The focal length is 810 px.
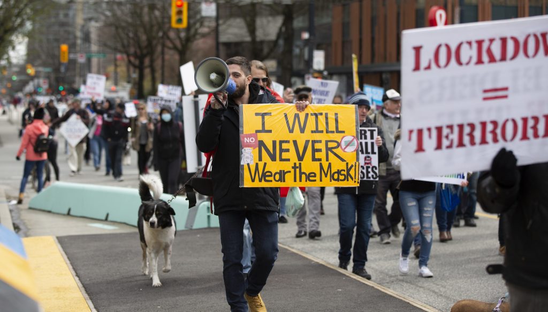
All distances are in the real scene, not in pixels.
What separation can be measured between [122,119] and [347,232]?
13.1 m

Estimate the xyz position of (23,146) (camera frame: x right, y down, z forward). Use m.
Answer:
(-4.79, -0.18, 15.41)

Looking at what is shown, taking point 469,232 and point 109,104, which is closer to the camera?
point 469,232

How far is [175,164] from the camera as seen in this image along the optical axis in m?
13.9

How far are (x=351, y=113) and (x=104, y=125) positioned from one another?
15317 mm

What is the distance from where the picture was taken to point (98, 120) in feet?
76.1

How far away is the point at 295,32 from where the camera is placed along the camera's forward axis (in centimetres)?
5866

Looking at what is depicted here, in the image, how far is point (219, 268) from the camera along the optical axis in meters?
8.75

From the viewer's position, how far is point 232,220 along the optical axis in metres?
5.59

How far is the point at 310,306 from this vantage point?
6934 mm

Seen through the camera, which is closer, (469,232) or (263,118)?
(263,118)

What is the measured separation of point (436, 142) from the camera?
364 cm

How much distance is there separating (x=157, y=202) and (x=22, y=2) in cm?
3577

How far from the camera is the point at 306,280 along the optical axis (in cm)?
804

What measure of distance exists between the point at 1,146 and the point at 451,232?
27179mm

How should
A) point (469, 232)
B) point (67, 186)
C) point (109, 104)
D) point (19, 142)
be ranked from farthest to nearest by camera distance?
point (19, 142), point (109, 104), point (67, 186), point (469, 232)

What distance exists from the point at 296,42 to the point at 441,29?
54.0 metres

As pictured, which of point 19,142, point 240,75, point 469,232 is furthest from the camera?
point 19,142

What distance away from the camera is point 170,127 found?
14.1 meters

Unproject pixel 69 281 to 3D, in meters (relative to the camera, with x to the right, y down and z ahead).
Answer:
(-2.04, 1.24, 8.02)

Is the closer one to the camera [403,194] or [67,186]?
[403,194]

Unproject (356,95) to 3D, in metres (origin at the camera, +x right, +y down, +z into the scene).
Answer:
(0.91, -0.67, 8.84)

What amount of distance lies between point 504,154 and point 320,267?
5332 millimetres
